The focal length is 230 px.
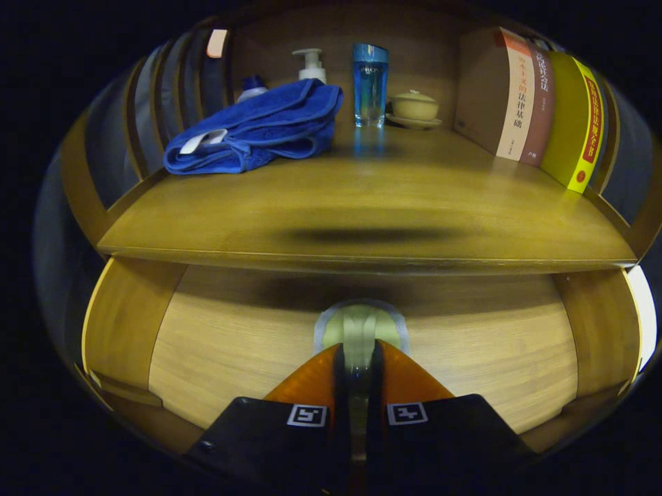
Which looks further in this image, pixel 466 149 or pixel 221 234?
pixel 466 149

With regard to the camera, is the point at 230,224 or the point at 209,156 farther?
the point at 209,156

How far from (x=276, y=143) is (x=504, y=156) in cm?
27.6

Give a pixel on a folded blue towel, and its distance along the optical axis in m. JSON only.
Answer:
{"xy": [256, 127], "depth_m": 0.171}

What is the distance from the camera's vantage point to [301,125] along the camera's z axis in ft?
0.578

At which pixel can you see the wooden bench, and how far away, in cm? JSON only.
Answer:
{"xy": [391, 200], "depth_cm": 13.8}

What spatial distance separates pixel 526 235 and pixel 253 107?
0.271 meters

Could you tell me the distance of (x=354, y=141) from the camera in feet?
0.803

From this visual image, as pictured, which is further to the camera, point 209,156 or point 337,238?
point 209,156

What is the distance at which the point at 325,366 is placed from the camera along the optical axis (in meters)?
0.106

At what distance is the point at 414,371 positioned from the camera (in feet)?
0.300

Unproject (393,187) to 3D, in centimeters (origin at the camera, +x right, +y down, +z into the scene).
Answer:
(4.3, -4.9, 15.0)

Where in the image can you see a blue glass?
(369, 83)

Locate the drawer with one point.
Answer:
(238, 345)

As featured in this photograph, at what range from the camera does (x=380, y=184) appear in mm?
154

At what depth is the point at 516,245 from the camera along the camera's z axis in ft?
0.323

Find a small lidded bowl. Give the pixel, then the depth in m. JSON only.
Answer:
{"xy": [414, 107], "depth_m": 0.263}

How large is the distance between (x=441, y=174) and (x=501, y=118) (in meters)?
0.166

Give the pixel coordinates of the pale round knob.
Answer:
[359,325]

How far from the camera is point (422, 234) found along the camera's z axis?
0.365 feet

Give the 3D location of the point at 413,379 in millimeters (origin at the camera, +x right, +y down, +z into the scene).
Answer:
(37, 72, 85)

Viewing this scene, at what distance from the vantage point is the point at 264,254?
0.367 feet

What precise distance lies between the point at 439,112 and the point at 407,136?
0.170 meters
